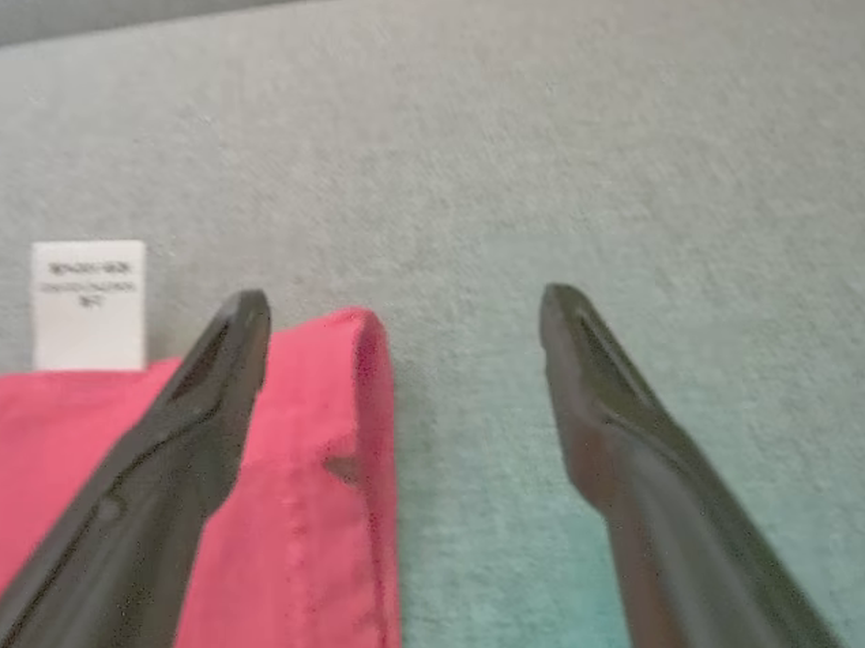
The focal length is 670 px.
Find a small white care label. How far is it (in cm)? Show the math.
Location: (87, 274)
Edges: (88, 241), (88, 369)
Apparent size = 369 − 241 = 128 px
Actual size ≈ 3.2 cm
Distance = focal length × actual size ÷ apparent size = 670 × 3.2 ÷ 128 = 16.8 cm
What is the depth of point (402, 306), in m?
0.176
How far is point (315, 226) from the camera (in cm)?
19.7
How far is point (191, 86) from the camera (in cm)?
25.6
